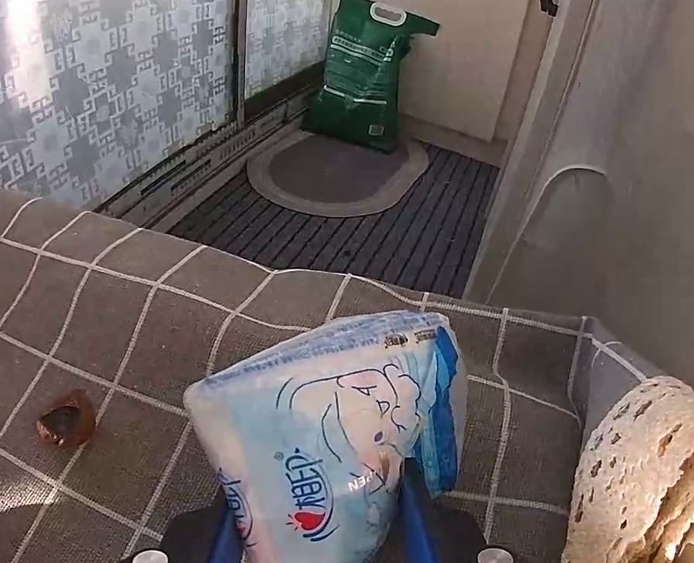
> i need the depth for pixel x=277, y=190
The depth is 107.1 centimeters.
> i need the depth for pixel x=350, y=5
The depth is 115.8 centimeters.
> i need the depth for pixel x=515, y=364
The depth is 16.9 centimeters.
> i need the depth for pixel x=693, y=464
The depth is 8.2 centimeters.
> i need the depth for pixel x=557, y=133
The depth is 39.0 centimeters.
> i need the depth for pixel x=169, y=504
The depth is 12.2 centimeters.
